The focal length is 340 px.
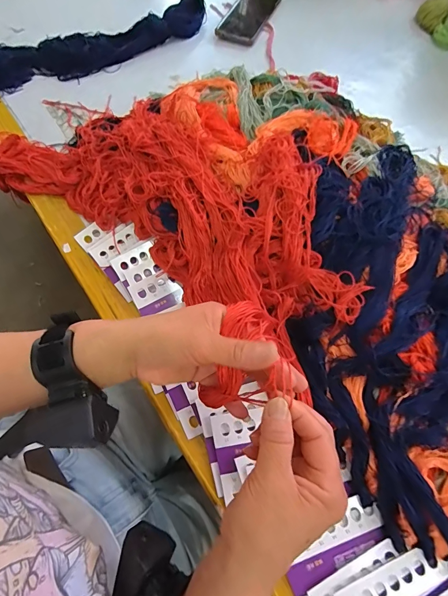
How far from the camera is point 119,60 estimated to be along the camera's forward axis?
574 mm

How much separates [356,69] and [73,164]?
1.680ft

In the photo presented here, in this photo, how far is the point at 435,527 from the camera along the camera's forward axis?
0.328m

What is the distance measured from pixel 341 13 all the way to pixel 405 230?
0.552 metres

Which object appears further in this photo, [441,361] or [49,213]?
[49,213]

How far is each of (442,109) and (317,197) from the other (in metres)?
0.380

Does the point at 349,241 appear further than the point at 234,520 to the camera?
Yes

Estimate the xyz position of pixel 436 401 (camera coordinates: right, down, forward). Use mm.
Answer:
(196, 98, 355)

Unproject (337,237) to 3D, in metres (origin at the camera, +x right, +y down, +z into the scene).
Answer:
(0.114, -0.064, 0.380)

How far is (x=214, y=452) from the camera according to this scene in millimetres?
343

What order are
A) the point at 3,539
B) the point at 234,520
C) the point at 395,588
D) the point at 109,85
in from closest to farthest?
the point at 3,539
the point at 234,520
the point at 395,588
the point at 109,85

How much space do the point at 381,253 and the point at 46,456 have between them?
406 mm

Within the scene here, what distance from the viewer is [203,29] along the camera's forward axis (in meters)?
0.623

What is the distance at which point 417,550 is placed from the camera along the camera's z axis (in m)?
0.328

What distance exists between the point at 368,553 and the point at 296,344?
0.634ft

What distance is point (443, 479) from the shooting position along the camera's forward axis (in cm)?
34.5

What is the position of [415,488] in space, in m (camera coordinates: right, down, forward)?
(0.163, 0.169, 0.328)

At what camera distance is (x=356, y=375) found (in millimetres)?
358

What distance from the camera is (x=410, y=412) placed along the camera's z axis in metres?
0.351

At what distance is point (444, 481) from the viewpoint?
0.344 metres

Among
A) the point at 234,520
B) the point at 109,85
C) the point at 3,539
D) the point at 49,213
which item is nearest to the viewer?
the point at 3,539

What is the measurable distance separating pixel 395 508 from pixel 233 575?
0.193 meters

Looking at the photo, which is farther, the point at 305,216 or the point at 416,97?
the point at 416,97
